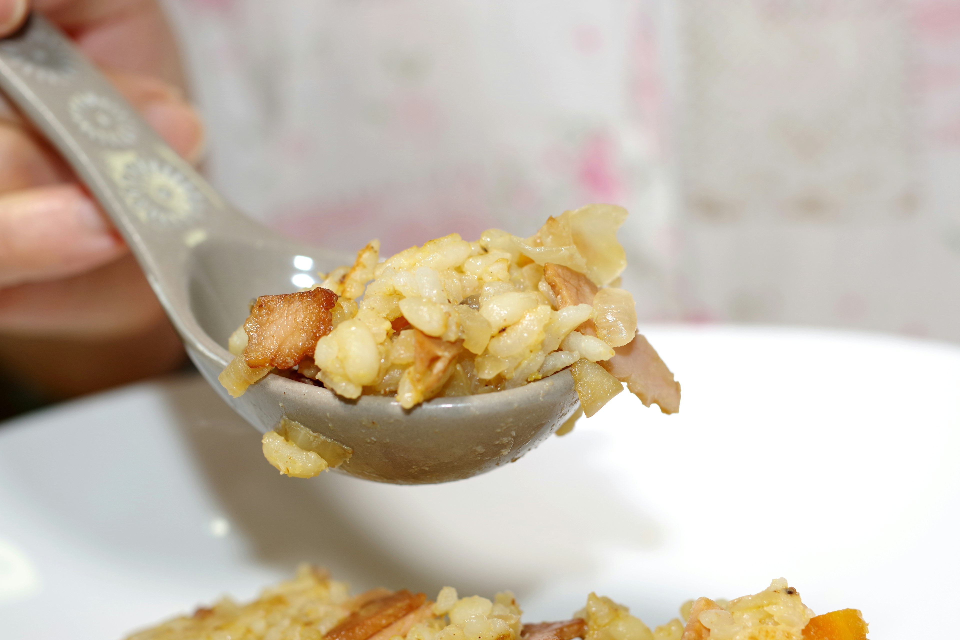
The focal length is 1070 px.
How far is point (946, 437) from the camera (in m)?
0.187
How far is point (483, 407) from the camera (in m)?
0.143
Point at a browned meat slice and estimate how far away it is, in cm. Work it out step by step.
Pixel: (287, 327)
Endpoints: (244, 358), (335, 294)
Apparent size = √((335 − 244)² + (358 − 294)²) = 111 px
Actual size ≈ 1.5 cm
Distance from the camera = focal length × actual size ÷ apparent size = 1070 × 1.5 ÷ 111 = 14.5 cm
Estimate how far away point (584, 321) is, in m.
0.145
